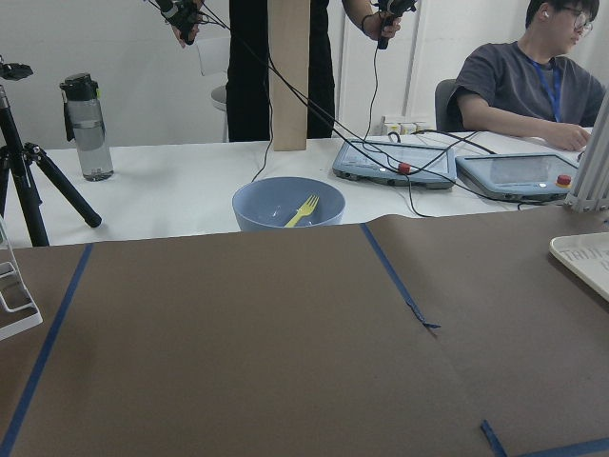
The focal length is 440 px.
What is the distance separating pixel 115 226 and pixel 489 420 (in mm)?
728

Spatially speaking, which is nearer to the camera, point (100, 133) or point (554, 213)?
point (554, 213)

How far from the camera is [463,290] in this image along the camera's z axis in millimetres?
553

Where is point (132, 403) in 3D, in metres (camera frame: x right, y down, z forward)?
(-0.156, 0.156, 0.400)

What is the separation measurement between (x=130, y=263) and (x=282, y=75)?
72.2 cm

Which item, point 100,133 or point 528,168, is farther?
point 528,168

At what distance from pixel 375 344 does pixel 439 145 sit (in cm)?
89.8

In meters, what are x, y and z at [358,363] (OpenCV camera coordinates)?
(0.054, 0.134, 0.448)

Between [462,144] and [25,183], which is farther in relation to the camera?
[462,144]

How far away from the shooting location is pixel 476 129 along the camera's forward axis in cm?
144.2

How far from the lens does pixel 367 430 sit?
384mm

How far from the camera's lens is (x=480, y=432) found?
1.260 ft

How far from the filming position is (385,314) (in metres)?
0.511

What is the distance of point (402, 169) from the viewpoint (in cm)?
103.1

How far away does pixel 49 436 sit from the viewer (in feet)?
1.211

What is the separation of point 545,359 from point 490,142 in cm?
97.3

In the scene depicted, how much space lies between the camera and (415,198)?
3.259ft

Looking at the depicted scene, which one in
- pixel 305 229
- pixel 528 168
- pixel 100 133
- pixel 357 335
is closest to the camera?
pixel 357 335

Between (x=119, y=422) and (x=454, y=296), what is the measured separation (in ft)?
1.276

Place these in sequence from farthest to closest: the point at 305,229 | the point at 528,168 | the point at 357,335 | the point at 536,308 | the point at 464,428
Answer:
the point at 528,168 → the point at 305,229 → the point at 536,308 → the point at 357,335 → the point at 464,428

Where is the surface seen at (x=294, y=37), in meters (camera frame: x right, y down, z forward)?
(-0.026, -0.476, 1.089)

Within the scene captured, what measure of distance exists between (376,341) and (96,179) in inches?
32.44

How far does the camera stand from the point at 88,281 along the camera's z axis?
0.546m
